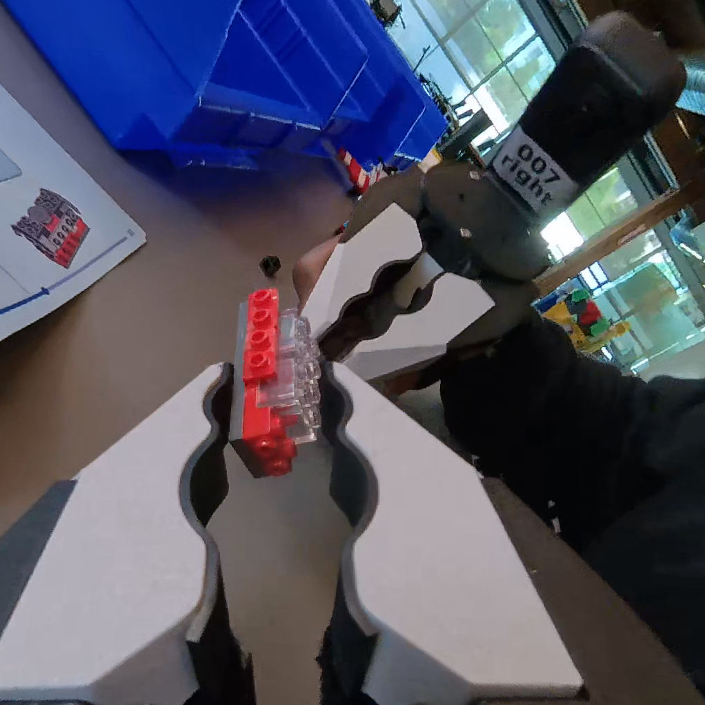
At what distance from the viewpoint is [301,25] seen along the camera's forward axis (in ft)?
1.417

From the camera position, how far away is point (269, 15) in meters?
0.432

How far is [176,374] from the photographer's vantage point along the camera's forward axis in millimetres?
220

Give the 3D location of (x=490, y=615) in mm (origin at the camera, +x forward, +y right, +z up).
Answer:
(70, 17, -34)

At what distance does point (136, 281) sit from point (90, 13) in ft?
0.407

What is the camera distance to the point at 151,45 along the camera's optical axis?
0.252m

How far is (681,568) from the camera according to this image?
29.0 cm

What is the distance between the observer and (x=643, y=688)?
0.063 meters

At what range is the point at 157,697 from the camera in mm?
61

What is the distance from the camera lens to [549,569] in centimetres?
7.8

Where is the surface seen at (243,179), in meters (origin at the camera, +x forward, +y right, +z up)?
(0.405, -0.081, 0.119)

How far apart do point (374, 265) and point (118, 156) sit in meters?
0.145

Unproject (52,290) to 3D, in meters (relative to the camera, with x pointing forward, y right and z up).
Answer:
(0.184, -0.105, 0.021)

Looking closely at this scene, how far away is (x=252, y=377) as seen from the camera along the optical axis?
126 millimetres
